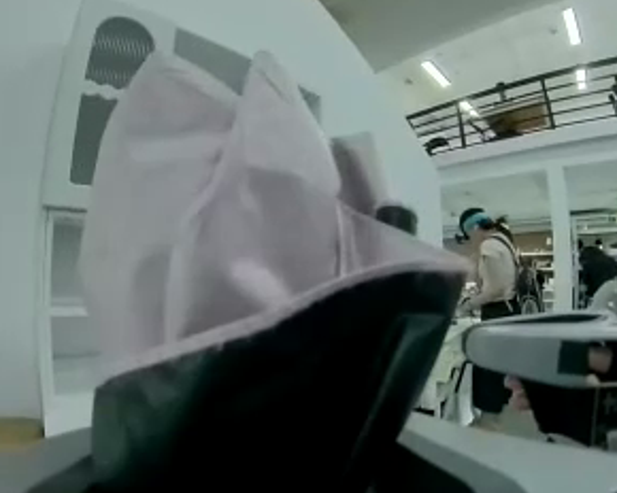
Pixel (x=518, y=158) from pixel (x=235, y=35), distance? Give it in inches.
143 in
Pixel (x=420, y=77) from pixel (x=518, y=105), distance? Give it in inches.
69 in
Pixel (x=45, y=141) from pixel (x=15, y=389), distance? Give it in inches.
30 in
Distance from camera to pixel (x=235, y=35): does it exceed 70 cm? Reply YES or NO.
YES
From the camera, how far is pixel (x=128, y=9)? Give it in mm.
715 mm
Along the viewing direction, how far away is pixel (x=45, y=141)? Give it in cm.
75 cm
